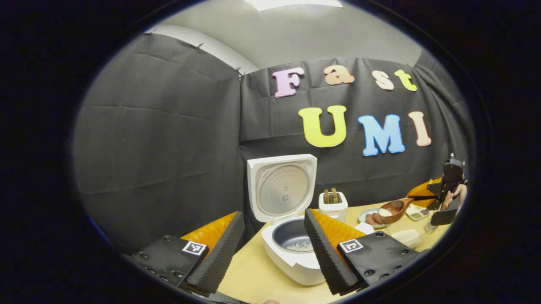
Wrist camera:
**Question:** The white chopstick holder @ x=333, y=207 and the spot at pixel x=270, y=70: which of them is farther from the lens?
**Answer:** It's the spot at pixel x=270, y=70.

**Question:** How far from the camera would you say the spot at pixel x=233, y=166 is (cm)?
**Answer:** It's 104 cm away.

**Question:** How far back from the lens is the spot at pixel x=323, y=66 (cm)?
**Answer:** It's 89 cm away.

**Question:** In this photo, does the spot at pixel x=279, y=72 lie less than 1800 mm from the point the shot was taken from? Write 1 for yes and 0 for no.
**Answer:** 1

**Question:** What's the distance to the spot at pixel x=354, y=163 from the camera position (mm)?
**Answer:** 791 mm from the camera.

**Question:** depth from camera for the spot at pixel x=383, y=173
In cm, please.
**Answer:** Roughly 68 cm from the viewpoint.

